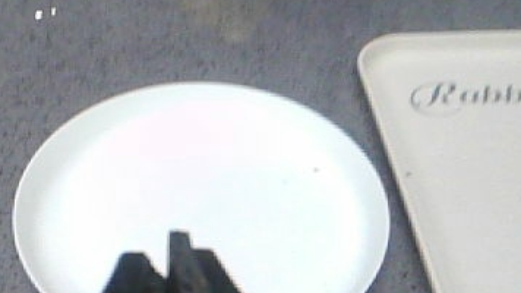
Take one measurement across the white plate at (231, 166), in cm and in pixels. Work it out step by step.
Real span: about 18.5 cm
Opposite edges: (18, 190), (388, 226)
Span in the image = sqrt((388 - 18)^2 + (226 - 190)^2) = 372 px
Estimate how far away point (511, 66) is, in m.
0.456
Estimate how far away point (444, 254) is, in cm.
35.1
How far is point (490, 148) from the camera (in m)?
0.402
